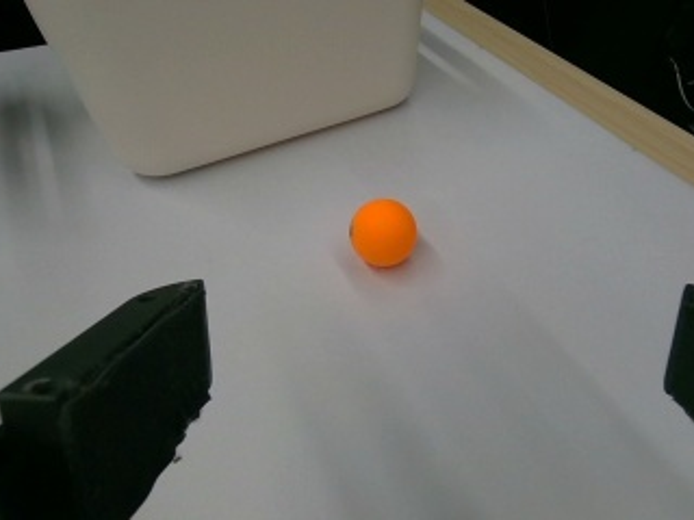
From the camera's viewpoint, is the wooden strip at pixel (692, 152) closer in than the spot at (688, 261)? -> No.
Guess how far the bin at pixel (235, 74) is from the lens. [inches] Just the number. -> 12.3
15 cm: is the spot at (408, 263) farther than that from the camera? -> Yes.
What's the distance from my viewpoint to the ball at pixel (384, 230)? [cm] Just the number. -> 26.5
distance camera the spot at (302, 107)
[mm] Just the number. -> 353
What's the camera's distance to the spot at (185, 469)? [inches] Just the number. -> 8.6
